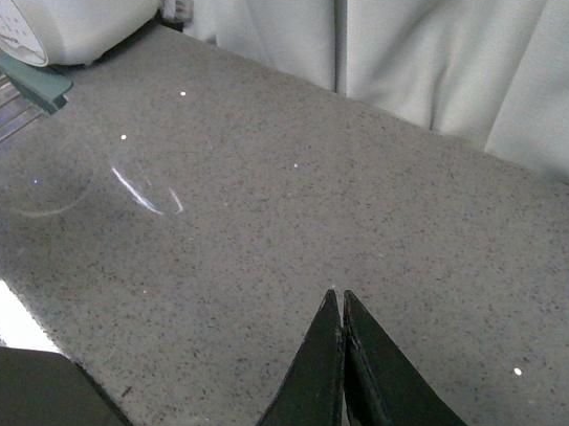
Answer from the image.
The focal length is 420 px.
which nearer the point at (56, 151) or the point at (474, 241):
The point at (474, 241).
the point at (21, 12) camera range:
46.1 cm.
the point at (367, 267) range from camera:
32.5 cm.
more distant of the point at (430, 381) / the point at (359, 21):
The point at (359, 21).
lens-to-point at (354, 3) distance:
35.0 cm.
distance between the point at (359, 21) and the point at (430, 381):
29.5 cm.
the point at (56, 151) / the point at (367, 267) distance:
36.8 cm.
